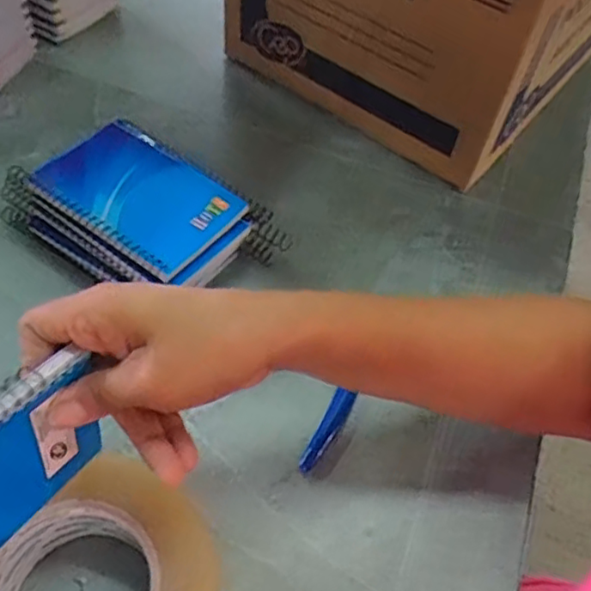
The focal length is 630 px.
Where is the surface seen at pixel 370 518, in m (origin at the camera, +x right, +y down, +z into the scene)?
(0.044, 0.129, 0.364)

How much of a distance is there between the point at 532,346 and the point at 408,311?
0.064 meters

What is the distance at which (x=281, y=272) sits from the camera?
1.546 feet

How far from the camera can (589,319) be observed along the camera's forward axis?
12.89 inches

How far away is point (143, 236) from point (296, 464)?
0.173 metres

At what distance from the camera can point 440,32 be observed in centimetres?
44.6

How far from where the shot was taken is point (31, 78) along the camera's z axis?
59.2 cm

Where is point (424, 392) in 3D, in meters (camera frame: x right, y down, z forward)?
(0.066, 0.049, 0.320)

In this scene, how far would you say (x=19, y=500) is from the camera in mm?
280

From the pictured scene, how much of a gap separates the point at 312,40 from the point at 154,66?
0.521 ft

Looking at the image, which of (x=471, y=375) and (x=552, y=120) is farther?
(x=552, y=120)

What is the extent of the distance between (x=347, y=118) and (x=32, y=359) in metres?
0.379

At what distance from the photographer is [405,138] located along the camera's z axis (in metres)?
0.532

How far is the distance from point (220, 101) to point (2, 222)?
22.4 cm

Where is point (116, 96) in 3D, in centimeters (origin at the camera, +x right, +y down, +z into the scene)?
(-16.5, -18.3, 57.6)

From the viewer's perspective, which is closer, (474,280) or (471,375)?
(471,375)

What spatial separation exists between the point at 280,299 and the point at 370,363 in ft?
0.190

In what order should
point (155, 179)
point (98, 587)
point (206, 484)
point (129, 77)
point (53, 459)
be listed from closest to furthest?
point (53, 459)
point (98, 587)
point (206, 484)
point (155, 179)
point (129, 77)

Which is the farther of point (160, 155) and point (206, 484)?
point (160, 155)

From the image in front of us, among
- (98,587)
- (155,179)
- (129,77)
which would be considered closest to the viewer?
(98,587)

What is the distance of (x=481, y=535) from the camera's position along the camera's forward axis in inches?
14.32

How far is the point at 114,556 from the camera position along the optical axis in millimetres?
339

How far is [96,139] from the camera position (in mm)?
457
